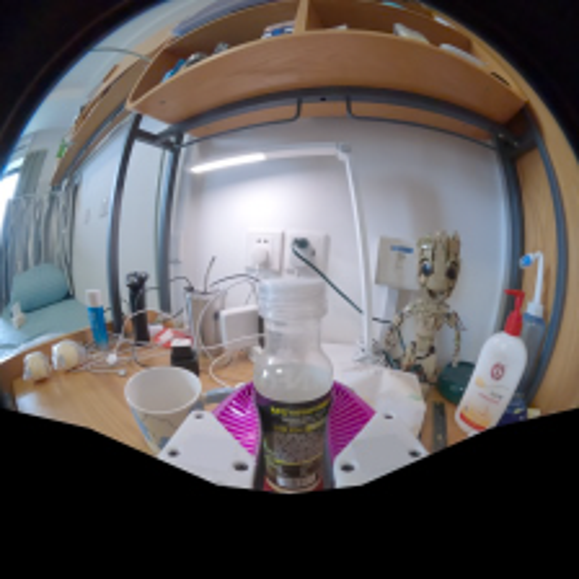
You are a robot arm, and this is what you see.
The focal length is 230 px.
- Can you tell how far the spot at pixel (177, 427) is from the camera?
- about 148 millimetres
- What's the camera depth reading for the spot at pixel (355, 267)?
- about 430 millimetres
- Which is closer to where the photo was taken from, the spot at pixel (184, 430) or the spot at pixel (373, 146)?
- the spot at pixel (184, 430)
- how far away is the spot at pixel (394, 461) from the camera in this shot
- about 55 millimetres
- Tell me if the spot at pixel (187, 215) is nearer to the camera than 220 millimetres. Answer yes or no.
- no
